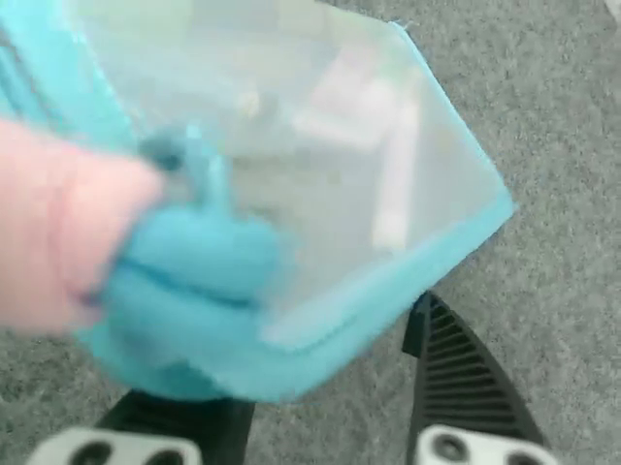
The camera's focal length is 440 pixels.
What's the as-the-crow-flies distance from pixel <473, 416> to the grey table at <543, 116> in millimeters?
Approx. 263 mm.
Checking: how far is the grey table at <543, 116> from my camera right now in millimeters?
Approx. 291 mm.
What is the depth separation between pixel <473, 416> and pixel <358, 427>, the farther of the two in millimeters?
Approx. 147 mm.
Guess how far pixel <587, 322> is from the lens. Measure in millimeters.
Approx. 278 mm.
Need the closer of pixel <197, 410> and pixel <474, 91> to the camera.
Pixel <197, 410>.
